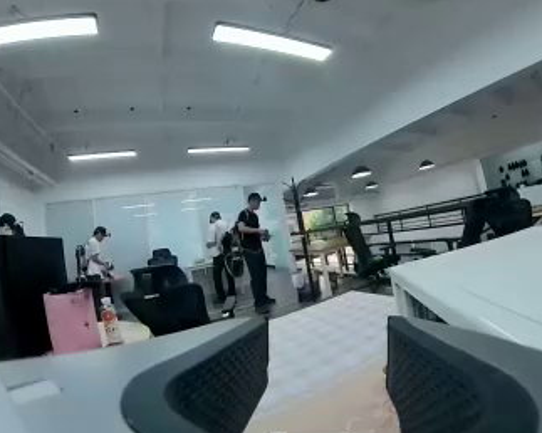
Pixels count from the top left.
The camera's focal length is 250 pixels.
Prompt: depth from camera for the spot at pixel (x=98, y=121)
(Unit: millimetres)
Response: roughly 4532 millimetres

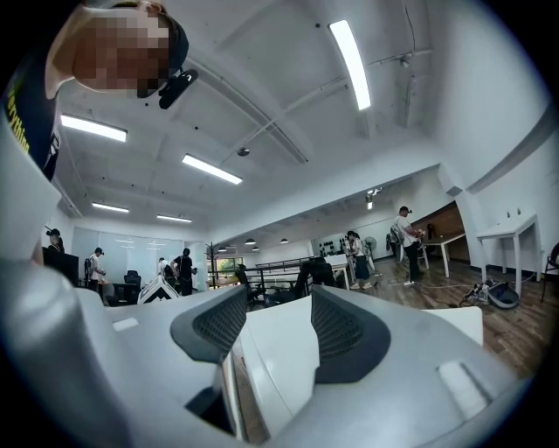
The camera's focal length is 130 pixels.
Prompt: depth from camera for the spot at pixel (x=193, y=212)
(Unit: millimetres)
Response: roughly 5064 millimetres

